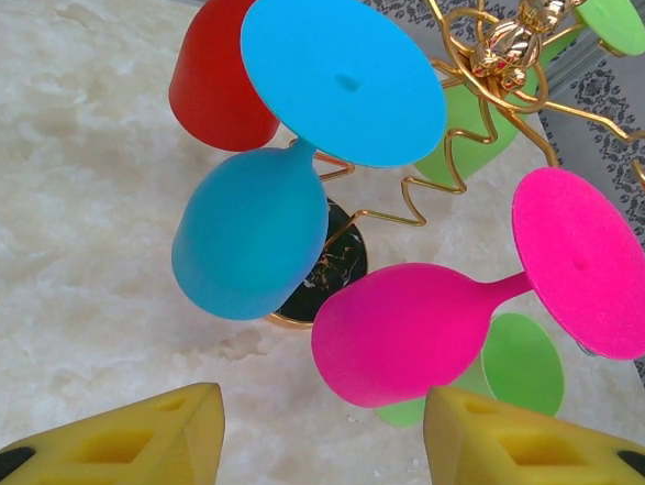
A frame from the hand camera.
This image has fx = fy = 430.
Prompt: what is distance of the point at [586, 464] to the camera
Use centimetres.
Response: 6.0 cm

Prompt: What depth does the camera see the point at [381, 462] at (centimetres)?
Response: 41.6 cm

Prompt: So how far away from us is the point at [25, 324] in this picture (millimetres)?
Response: 338 mm

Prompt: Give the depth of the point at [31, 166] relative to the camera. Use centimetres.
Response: 38.6 cm

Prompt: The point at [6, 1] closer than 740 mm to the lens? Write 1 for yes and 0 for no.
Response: 1

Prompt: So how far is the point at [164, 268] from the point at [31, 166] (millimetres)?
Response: 149 mm

